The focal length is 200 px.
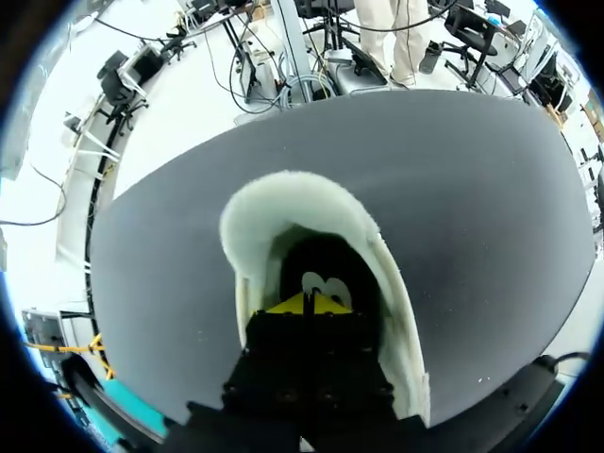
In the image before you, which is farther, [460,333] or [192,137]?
[192,137]

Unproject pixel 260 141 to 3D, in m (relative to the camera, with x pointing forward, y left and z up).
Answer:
(0.201, 0.053, 0.086)

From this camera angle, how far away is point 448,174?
0.16 metres

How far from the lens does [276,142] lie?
196mm

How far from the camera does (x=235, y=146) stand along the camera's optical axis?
0.674ft

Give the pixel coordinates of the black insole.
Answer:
(321, 274)

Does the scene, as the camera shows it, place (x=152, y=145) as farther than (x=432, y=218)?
Yes

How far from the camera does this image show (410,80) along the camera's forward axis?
1.00 metres

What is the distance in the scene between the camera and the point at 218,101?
4.407 ft

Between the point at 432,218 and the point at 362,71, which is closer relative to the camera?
the point at 432,218

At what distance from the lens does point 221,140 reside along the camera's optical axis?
214 mm

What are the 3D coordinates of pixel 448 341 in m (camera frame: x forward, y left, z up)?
(0.119, -0.125, -0.108)

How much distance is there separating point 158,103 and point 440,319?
306.0 centimetres

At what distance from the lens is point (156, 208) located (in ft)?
0.69

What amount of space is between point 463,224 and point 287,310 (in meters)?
0.17

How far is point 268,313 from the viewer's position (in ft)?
0.27

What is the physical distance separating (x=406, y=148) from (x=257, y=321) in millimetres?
189

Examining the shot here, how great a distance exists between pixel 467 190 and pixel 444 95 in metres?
0.14
